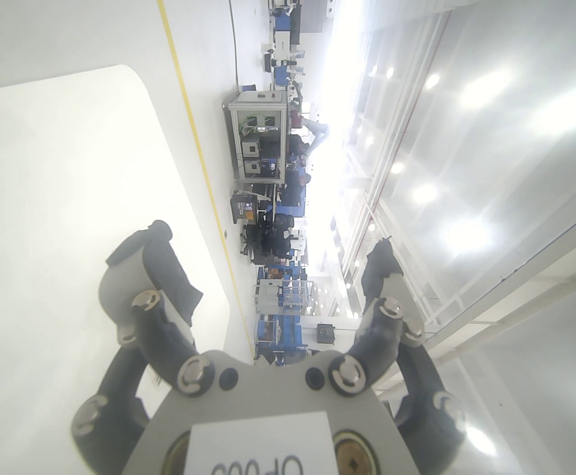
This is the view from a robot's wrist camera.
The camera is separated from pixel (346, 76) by 23.2 ft.
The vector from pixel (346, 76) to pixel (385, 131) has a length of 8.9 ft.
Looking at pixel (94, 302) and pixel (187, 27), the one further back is pixel (187, 27).
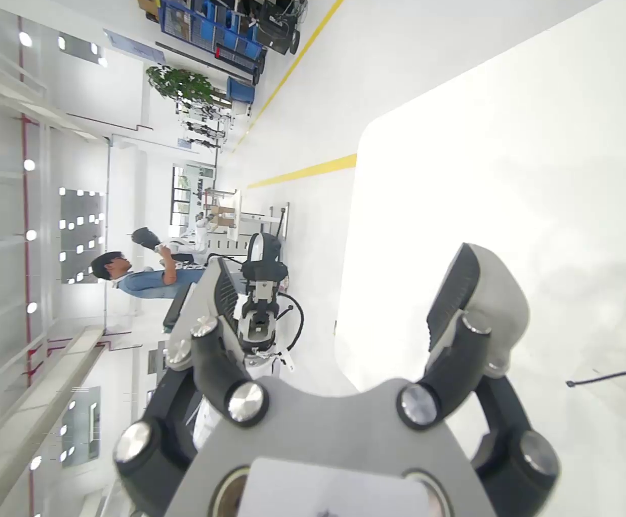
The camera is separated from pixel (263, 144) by 13.6 ft.
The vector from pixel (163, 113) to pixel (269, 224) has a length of 15.2 ft.
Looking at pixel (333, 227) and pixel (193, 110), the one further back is pixel (193, 110).
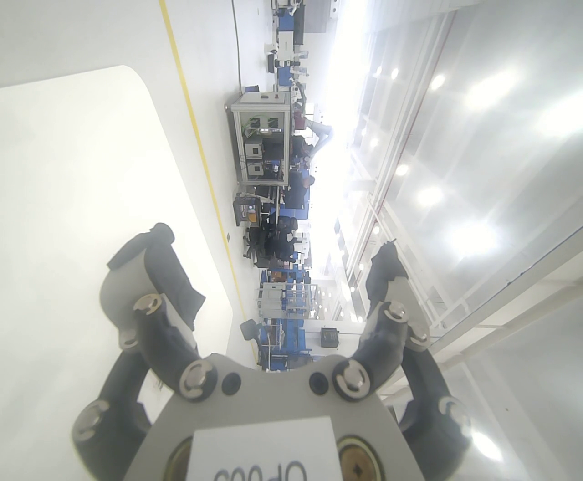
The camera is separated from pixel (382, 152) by 22.0 ft.
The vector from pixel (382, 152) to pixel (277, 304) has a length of 20.0 ft.
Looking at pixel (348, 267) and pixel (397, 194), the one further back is pixel (348, 267).
